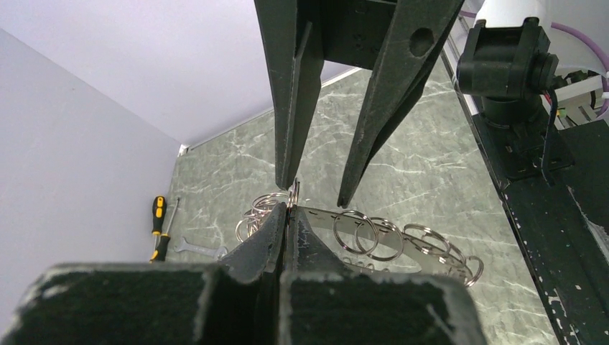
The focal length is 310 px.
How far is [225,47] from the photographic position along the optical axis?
64.8cm

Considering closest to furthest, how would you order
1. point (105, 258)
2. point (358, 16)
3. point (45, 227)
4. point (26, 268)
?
1. point (358, 16)
2. point (26, 268)
3. point (45, 227)
4. point (105, 258)

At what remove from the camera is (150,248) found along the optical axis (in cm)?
73.1

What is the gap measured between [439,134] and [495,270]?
0.209m

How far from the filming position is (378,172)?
0.499m

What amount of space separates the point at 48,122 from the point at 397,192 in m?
0.687

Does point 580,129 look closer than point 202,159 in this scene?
Yes

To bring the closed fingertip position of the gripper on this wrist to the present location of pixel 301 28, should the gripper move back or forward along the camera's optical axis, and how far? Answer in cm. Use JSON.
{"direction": "back", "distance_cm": 3.0}

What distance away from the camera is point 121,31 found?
0.612 meters

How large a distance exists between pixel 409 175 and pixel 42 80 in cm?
74.3

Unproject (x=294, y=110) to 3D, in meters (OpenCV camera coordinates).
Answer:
(-0.004, -0.027, 0.131)

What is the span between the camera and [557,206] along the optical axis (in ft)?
1.142

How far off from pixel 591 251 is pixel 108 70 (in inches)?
34.67

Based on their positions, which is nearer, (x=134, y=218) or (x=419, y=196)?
(x=419, y=196)

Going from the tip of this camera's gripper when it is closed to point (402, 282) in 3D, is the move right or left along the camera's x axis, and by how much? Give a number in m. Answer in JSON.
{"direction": "right", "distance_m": 0.017}

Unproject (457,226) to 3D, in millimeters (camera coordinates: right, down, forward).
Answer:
(198, 67, 399)

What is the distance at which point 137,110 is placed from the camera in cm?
78.9

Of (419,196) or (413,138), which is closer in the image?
(419,196)

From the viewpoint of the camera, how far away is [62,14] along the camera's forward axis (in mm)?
580

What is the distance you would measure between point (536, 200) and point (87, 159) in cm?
80.5

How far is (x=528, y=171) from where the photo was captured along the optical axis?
375 millimetres

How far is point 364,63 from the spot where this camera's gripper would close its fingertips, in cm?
8.8

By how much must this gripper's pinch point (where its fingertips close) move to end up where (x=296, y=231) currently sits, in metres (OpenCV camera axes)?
(0.004, 0.002, -0.044)

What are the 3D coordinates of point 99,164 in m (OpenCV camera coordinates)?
(-0.454, -0.023, 0.683)

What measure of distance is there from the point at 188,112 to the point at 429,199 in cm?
63.1

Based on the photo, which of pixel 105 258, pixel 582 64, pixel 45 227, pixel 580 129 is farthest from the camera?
pixel 105 258

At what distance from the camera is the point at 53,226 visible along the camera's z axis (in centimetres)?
57.6
